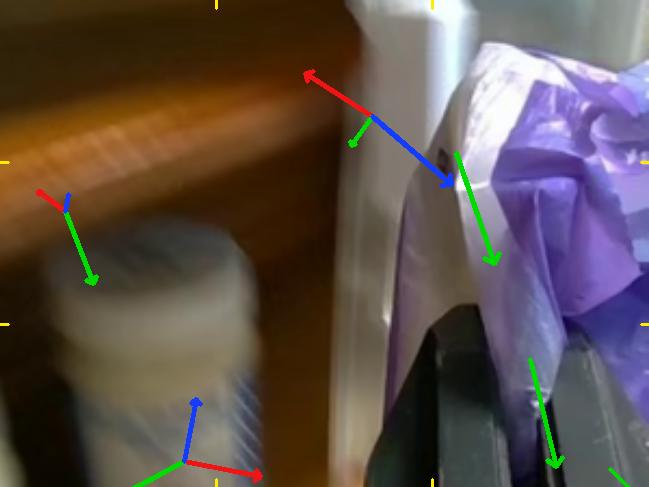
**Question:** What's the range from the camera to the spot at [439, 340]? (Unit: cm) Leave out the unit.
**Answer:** 8.4

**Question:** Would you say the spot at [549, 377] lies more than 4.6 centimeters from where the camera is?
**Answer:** yep

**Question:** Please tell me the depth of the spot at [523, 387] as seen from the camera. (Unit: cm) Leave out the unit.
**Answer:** 7.7

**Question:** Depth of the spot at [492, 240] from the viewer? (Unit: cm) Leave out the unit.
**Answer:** 8.7

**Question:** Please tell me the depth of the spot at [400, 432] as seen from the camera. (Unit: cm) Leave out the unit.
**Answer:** 7.6

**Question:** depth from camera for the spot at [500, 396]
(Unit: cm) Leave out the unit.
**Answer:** 7.7

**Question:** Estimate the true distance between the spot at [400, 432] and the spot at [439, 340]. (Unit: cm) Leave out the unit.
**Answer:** 1.2

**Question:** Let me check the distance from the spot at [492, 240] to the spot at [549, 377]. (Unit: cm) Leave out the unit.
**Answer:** 1.7

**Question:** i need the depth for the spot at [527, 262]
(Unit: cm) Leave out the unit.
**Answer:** 8.6

